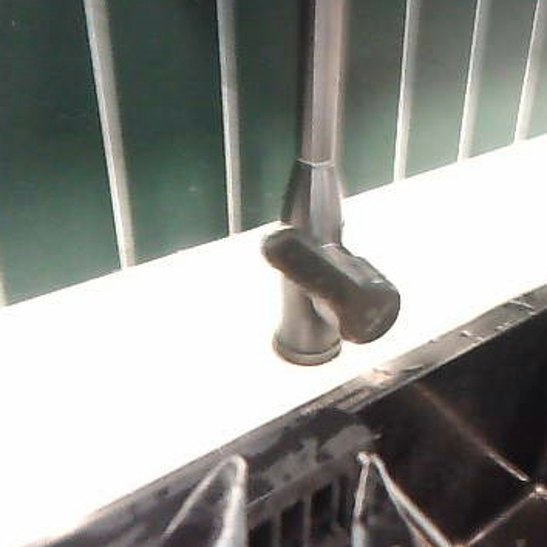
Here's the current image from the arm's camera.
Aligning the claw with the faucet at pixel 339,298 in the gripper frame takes 0.011 m to the left and 0.147 m down.
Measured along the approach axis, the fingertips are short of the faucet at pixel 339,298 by 0.241 m.
